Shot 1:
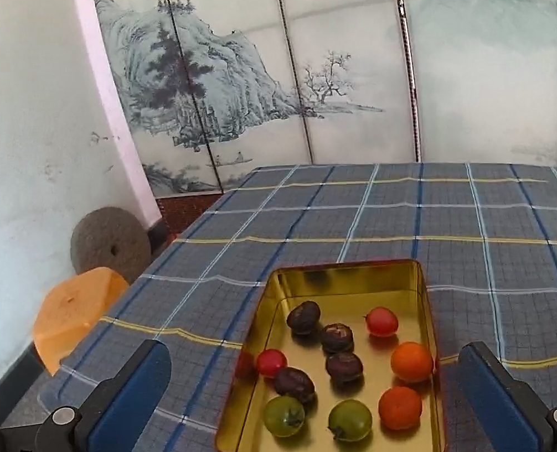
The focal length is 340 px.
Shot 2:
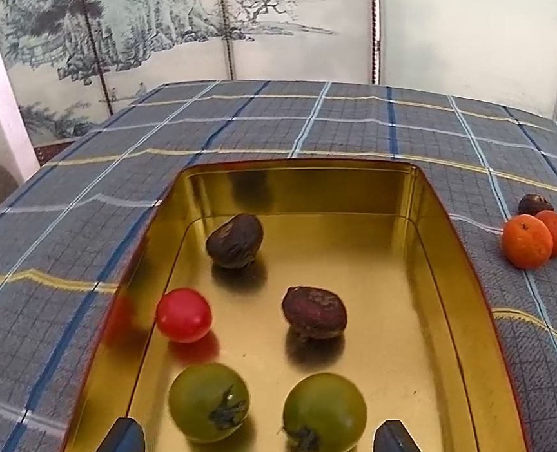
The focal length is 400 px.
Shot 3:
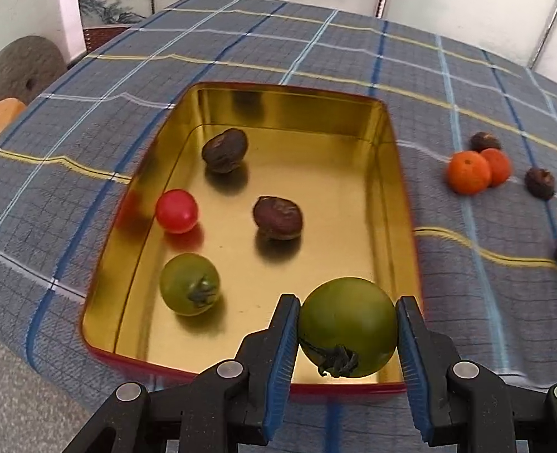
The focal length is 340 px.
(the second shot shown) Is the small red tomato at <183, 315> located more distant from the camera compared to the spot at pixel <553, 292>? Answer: nope
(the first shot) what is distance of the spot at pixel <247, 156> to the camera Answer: about 1.5 metres
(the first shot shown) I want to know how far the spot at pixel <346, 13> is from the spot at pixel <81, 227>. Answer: about 1.5 metres
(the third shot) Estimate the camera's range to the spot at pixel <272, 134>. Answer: about 0.3 metres
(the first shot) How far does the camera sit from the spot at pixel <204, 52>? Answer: about 1.3 metres
